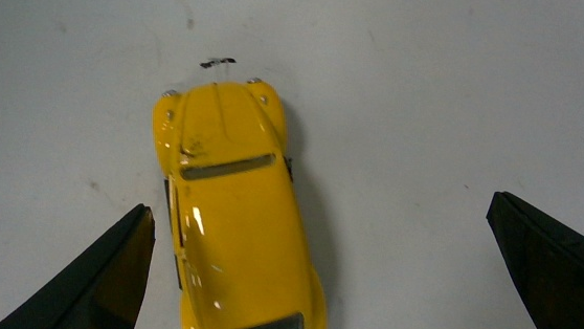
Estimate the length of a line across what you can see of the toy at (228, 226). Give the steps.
True span ≈ 3.8 cm
Edge pixels: (171, 234), (300, 216)
Span in the image = √((300 - 171)² + (234 - 216)²) = 130 px
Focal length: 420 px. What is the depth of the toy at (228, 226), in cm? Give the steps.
Distance from the camera = focal length · true span / span in the image = 420 · 3.8 / 130 = 12.3 cm
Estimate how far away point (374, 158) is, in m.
0.166
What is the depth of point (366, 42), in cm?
18.4
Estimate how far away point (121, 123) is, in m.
0.155
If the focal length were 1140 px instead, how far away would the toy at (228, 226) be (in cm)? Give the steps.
Distance from the camera = focal length · true span / span in the image = 1140 · 3.8 / 130 = 33.3 cm
